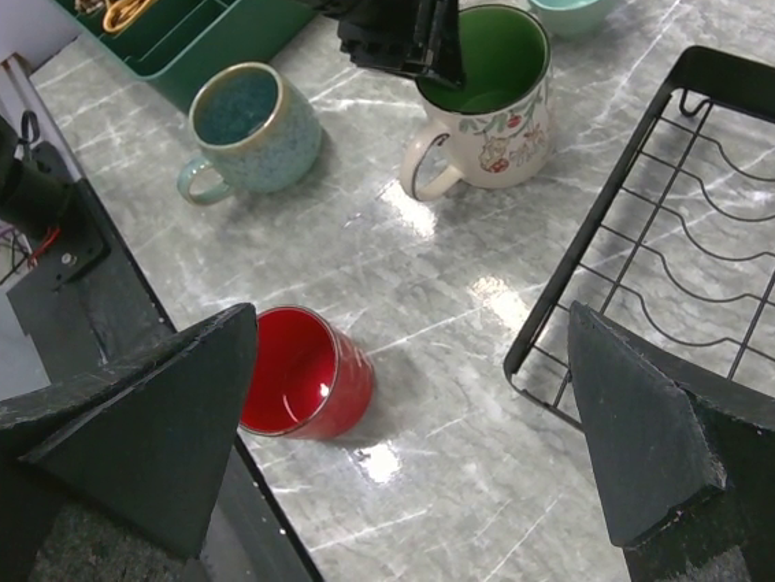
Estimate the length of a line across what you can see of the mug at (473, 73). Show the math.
True size ~ 14.1 cm
Opposite edges: (472, 8), (477, 187)
Size in pixels = sqrt((477 - 472)**2 + (187 - 8)**2) = 179 px
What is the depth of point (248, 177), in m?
0.478
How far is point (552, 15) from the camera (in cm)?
46.1
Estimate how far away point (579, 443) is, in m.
0.377
